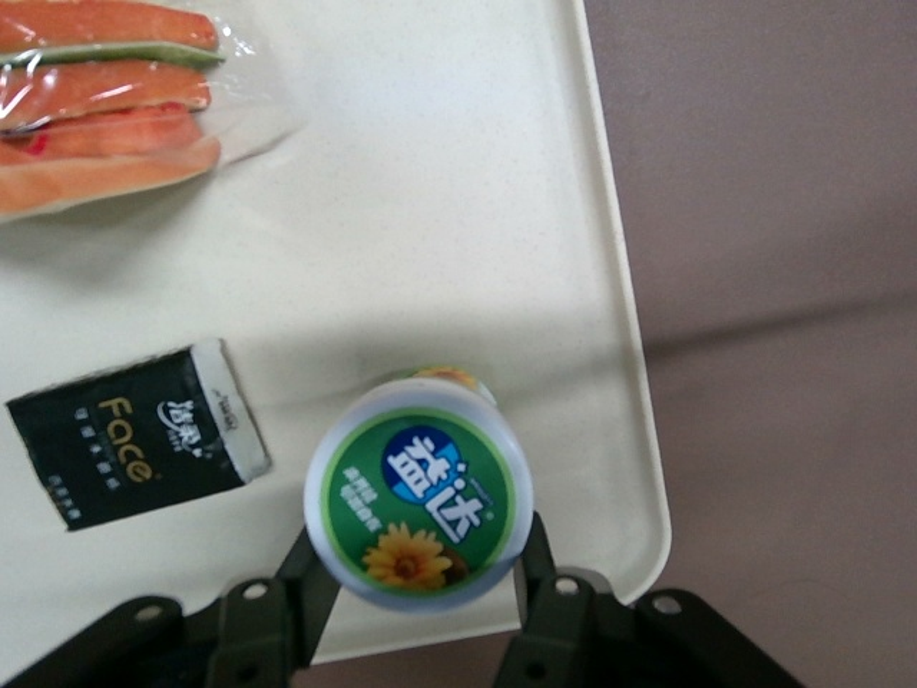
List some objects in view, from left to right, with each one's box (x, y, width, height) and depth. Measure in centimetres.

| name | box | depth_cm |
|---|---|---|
| white tray | [0, 0, 671, 679] | 19.9 |
| orange packaged food | [0, 0, 221, 218] | 15.1 |
| black tissue packet | [7, 340, 262, 190] | 19.1 |

